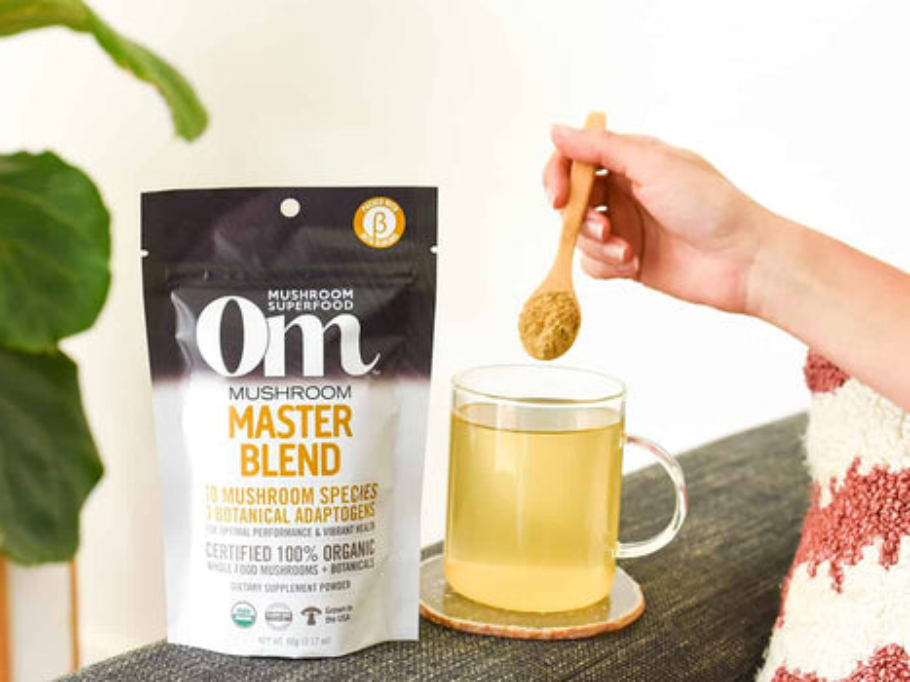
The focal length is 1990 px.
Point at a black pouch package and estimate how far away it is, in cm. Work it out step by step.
Location: (291, 410)
Opposite edges: (291, 191), (291, 655)
Apparent size = 655 - 191 = 464 px
True size: about 20.3 cm
Depth = focal length * true size / apparent size = 1990 * 20.3 / 464 = 87.1 cm
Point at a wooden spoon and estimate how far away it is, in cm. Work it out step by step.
Location: (558, 285)
Opposite edges: (540, 359), (597, 112)
Apparent size = sqrt((597 - 540)^2 + (359 - 112)^2) = 253 px
True size: about 11.3 cm
Depth = focal length * true size / apparent size = 1990 * 11.3 / 253 = 88.9 cm
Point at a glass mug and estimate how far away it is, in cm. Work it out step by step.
Location: (540, 488)
Opposite edges: (540, 612), (542, 365)
Apparent size = sqrt((542 - 540)^2 + (612 - 365)^2) = 247 px
True size: about 11.4 cm
Depth = focal length * true size / apparent size = 1990 * 11.4 / 247 = 91.8 cm
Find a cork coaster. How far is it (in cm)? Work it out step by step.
Location: (525, 624)
Opposite edges: (419, 605), (638, 616)
Apparent size = sqrt((638 - 419)^2 + (616 - 605)^2) = 219 px
True size: about 10.1 cm
Depth = focal length * true size / apparent size = 1990 * 10.1 / 219 = 91.8 cm
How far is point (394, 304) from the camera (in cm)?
87.4
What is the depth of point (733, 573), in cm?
102.2
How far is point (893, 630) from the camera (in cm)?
88.3
